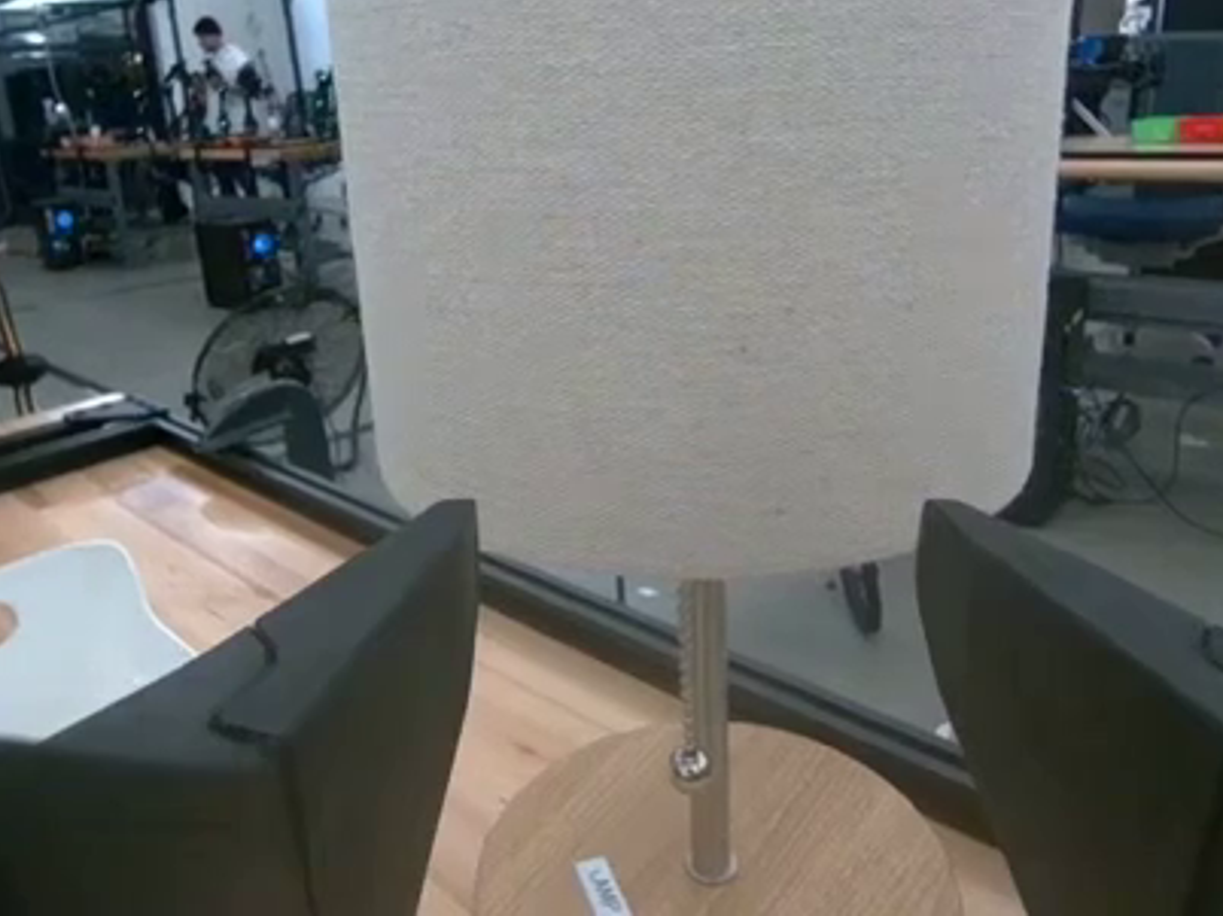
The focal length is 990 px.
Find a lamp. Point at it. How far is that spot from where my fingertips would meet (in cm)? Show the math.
Where the fingertips would meet: pixel (715, 540), depth ≈ 10.9 cm
Lamp: pixel (698, 28), depth ≈ 17.1 cm
Ahead = object depth − fingertip depth = 17.1 − 10.9 = 6.2 cm
Right of the fingertips ≈ 0.3 cm
Down from the fingertips ≈ -7.8 cm
Distance = √(ahead² + right² + down²) = √(6.2² + 0.3² + (-7.8)²) = 10.0 cm
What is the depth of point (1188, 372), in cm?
259.1
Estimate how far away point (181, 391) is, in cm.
279.3
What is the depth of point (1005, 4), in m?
0.174
